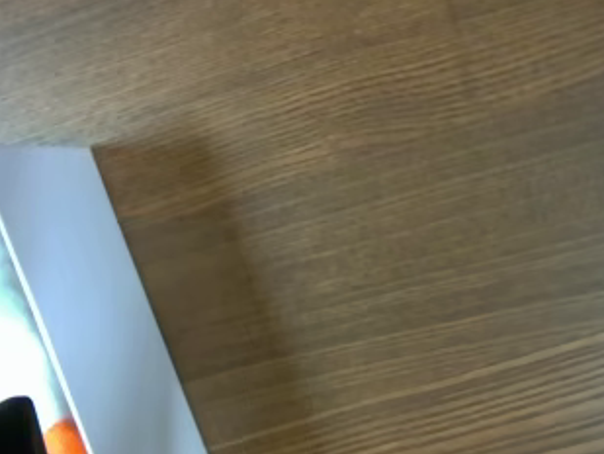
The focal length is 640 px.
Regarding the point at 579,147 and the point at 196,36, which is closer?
the point at 579,147

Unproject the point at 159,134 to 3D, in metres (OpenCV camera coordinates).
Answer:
(-0.071, -0.047, 0.326)

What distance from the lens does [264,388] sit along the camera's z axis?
0.33 meters

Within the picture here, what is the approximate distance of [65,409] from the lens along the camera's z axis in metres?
0.29

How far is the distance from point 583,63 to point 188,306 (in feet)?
0.76

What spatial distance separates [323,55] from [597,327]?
0.19 metres

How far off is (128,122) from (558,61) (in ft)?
0.71

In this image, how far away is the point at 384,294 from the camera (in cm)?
31.7

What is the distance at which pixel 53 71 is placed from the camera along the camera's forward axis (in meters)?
0.33

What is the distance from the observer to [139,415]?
0.945 ft

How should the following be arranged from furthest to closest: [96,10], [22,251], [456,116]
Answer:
1. [96,10]
2. [456,116]
3. [22,251]

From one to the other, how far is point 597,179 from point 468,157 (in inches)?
2.49

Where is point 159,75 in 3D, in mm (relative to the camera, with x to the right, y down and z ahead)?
(-71, -76, 323)

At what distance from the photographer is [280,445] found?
333mm

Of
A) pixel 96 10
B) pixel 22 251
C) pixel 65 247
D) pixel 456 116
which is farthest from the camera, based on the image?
pixel 96 10

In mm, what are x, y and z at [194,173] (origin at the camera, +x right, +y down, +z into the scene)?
(-53, -27, 325)

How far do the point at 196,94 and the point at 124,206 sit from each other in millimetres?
68

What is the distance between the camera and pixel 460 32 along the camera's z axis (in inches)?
11.73

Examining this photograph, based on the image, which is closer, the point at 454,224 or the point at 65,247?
the point at 65,247

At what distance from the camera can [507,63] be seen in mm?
296

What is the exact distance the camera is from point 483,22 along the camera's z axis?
11.64 inches

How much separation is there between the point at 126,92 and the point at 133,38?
2.8 cm
